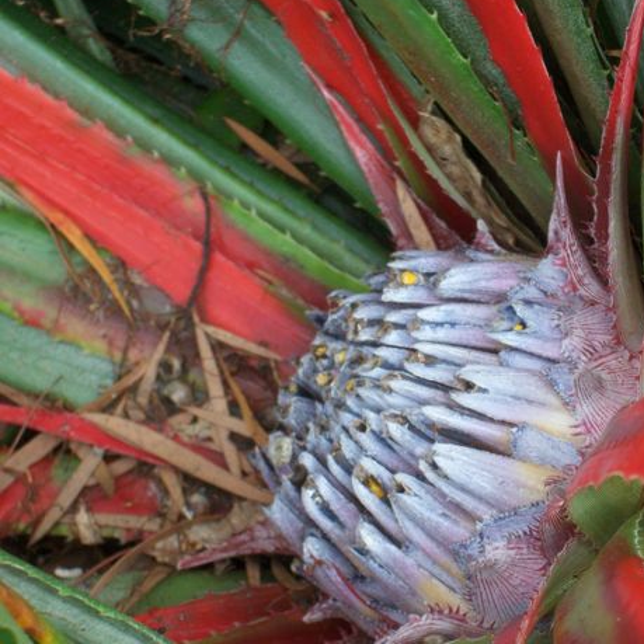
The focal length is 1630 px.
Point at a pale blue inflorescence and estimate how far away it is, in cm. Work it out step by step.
Location: (444, 434)
Edge pixels: (334, 613), (556, 251)
Size in the image = sqrt((556 - 334)**2 + (613 - 251)**2) = 425 px
Actual size ~ 16.0 cm
Distance from the camera = focal length * actual size / size in the image = 1630 * 16.0 / 425 = 61.4 cm
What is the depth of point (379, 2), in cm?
61.4
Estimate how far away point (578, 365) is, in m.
0.594
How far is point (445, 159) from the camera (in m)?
0.684
